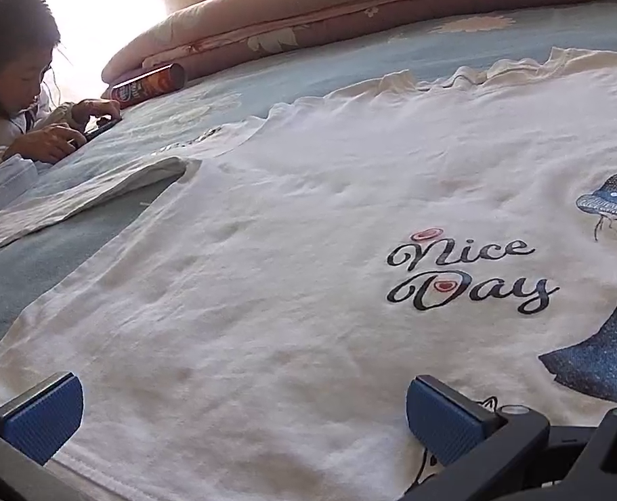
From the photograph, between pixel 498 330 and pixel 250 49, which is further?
pixel 250 49

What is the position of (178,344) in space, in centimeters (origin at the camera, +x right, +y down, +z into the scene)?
(-5.9, 4.3, 22.4)

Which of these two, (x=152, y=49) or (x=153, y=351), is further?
(x=152, y=49)

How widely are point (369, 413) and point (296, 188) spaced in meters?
0.21

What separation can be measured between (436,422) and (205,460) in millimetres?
86

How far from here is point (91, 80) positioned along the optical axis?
1.97 meters

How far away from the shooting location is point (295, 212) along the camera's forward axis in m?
0.31

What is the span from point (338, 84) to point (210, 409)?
48.7 cm

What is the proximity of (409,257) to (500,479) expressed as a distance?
0.16 metres

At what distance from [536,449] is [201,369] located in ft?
0.50

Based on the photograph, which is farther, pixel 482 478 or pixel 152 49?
pixel 152 49

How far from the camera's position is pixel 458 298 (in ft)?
0.62

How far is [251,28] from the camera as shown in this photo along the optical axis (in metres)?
1.15

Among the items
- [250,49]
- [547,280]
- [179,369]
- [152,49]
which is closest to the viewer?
[547,280]

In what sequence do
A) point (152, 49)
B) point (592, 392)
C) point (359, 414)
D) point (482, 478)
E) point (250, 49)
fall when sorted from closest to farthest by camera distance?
point (482, 478) < point (592, 392) < point (359, 414) < point (250, 49) < point (152, 49)

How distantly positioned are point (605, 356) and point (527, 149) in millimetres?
176

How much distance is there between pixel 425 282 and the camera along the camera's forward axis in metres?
0.20

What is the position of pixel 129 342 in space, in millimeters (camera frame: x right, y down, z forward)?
(-89, 46, 237)

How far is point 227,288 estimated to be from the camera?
25.6 cm

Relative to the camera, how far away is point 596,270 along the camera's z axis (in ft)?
0.57

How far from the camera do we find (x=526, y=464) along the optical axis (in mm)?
77

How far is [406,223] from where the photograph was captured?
0.825 feet

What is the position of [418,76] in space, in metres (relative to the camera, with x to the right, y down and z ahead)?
(0.123, -0.188, 0.521)
